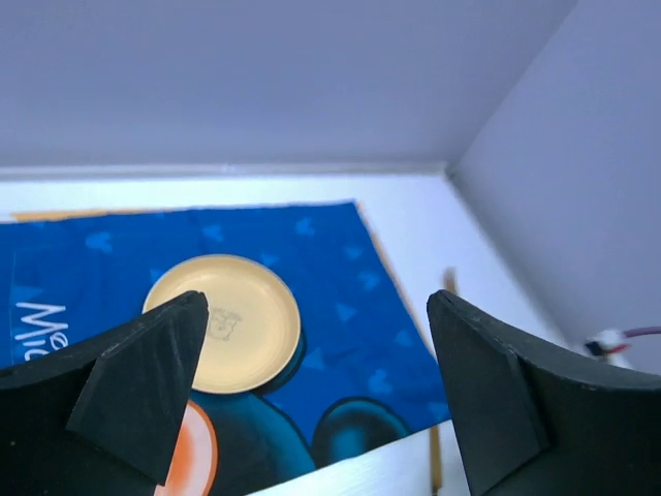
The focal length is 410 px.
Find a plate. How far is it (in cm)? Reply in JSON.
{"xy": [253, 330], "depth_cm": 54.4}
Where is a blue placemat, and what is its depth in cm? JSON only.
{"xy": [362, 386], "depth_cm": 55.0}
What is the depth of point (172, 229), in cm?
60.0
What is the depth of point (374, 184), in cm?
83.0
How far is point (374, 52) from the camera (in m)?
0.64
